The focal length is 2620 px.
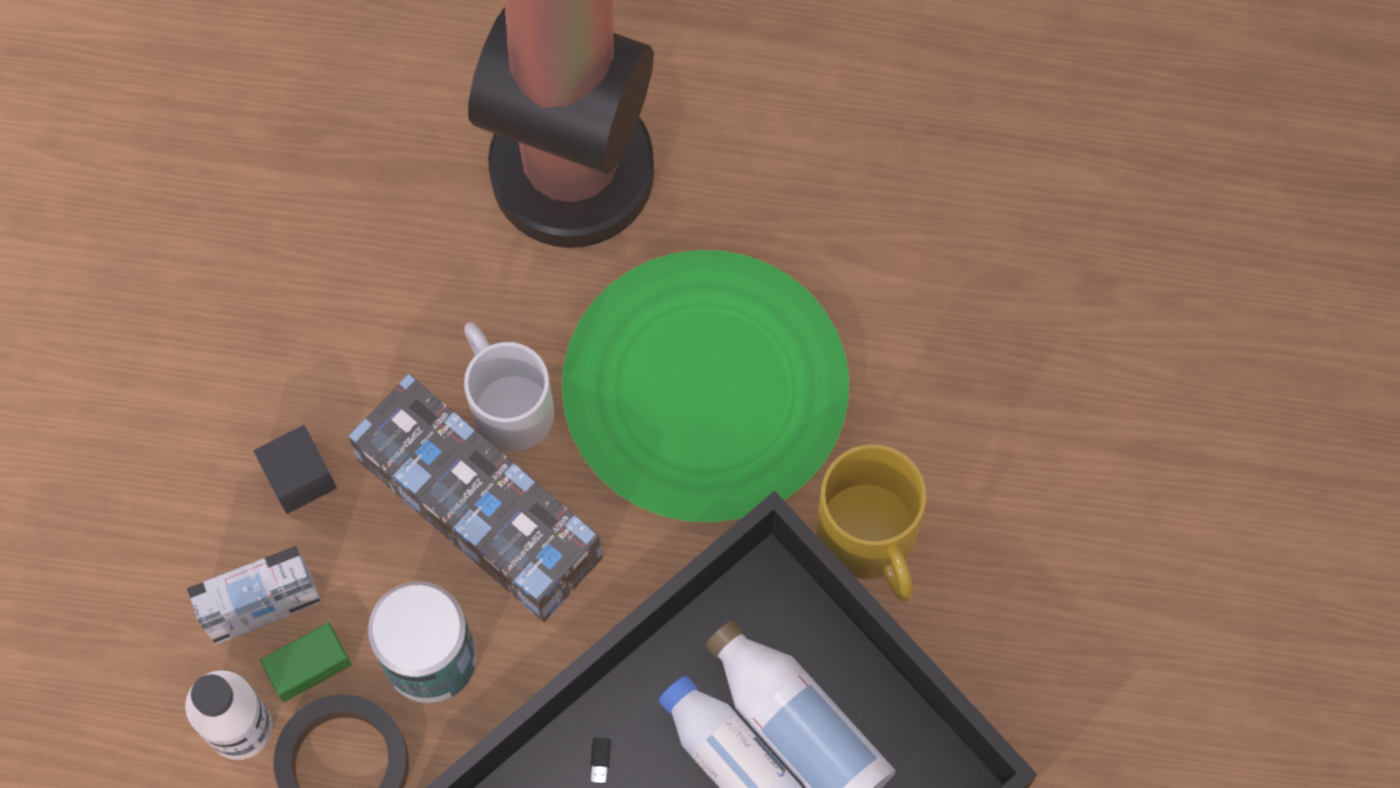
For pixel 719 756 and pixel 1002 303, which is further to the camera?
pixel 1002 303

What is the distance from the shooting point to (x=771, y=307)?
7.159 feet

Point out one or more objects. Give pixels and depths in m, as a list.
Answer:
- USB stick (600, 759): 2.062 m
- bottle (722, 741): 2.026 m

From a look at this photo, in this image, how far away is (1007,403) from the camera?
2166mm

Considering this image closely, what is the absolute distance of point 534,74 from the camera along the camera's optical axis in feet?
6.502

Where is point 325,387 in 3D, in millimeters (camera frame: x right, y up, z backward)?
(-310, 5, -2173)

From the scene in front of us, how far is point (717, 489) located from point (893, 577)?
162 millimetres

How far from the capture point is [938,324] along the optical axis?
218.8cm

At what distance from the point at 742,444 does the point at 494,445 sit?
0.203 m

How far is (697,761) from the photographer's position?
2.041 meters

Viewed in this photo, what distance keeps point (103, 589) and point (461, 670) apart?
31.2cm

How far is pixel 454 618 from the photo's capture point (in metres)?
1.997

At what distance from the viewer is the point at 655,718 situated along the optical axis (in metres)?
2.081

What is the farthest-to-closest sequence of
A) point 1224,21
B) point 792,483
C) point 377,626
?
point 1224,21 → point 792,483 → point 377,626

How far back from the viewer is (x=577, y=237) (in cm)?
218.6

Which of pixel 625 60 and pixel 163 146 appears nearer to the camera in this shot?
pixel 625 60

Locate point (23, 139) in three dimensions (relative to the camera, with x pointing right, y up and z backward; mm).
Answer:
(-579, 218, -2245)

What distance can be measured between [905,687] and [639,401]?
0.321 m
